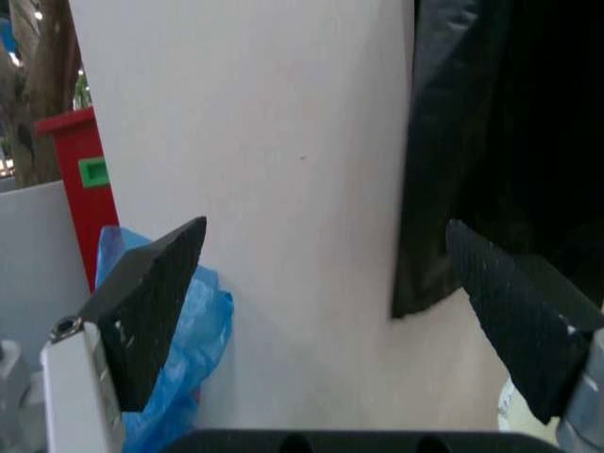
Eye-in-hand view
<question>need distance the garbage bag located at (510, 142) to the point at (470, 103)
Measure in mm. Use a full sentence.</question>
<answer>The direct distance between the garbage bag located at (510, 142) and the point at (470, 103) works out to 78 mm.</answer>
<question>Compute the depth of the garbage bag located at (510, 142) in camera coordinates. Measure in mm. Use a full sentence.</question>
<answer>Measured from the camera, the garbage bag located at (510, 142) is 414 mm away.</answer>
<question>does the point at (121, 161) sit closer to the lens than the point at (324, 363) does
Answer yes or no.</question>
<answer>Yes.</answer>
